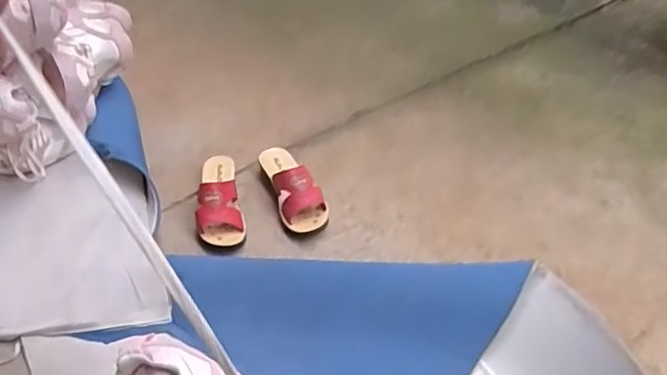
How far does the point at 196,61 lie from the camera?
5.096 feet

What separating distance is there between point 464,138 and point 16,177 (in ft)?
3.000

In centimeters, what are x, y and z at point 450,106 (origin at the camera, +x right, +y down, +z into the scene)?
(24.0, -16.8, 138.2)

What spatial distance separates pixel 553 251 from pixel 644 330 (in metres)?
0.176

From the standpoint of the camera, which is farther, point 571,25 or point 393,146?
point 571,25

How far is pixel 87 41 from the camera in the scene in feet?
3.854

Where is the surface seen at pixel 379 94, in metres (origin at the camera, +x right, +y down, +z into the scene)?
(0.091, -0.200, 1.379)

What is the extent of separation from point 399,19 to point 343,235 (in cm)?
72.6

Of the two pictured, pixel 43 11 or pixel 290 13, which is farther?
pixel 290 13

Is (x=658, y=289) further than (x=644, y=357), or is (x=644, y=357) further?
(x=658, y=289)

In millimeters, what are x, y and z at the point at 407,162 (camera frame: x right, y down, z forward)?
(136, -45, 1227)

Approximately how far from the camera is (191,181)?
1163 millimetres

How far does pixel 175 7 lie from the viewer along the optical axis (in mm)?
1634

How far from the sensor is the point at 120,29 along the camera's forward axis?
1219 millimetres

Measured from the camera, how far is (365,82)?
1.400 meters

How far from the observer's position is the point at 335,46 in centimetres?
148.8

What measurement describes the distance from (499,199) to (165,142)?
0.653m

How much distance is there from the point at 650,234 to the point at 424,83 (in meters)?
0.550

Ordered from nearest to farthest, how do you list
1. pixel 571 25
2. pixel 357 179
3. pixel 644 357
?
pixel 644 357 → pixel 357 179 → pixel 571 25

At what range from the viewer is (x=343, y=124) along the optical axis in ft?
4.283

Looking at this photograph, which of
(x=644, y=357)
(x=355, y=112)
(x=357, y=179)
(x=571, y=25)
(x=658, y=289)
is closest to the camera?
(x=644, y=357)

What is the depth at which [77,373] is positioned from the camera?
0.846 m

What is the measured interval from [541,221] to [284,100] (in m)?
0.560
